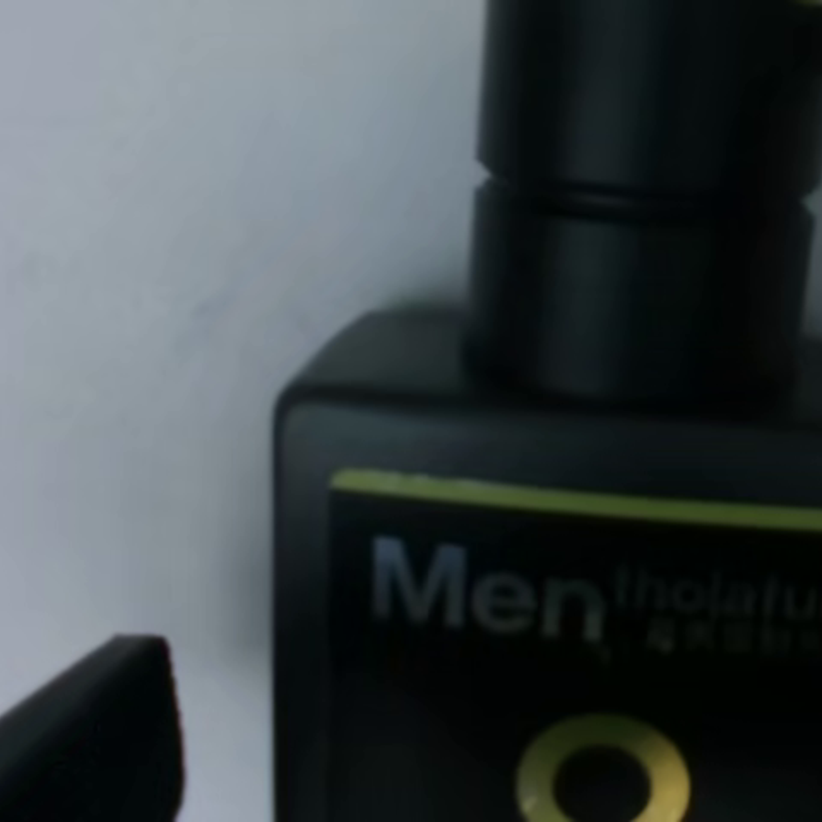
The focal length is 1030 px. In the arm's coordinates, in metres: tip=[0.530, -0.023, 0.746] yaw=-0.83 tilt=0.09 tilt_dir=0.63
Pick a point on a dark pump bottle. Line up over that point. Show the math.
Dark pump bottle: at (627, 555)
Where the gripper would land: (577, 682)
Gap right in the picture ≈ 0.004 m
Gap up in the picture ≈ 0.022 m
Picture right, in the arm's axes = (cos(yaw), sin(yaw)) = (cos(-0.83), sin(-0.83)) = (0.675, -0.738)
Picture up, in the arm's axes = (-sin(yaw), cos(yaw)) = (0.738, 0.675)
Move = gap right × picture right + gap up × picture up = 0.004 × (0.675, -0.738) + 0.022 × (0.738, 0.675) = (0.019, 0.012) m
Goal = tip + move = (0.530, -0.023) + (0.019, 0.012) = (0.549, -0.011) m
Distance to move = √(0.019² + 0.012²) = 0.022 m
Lined up to begin with (within 0.02 m)? 0.022 ≥ 0.02, so no
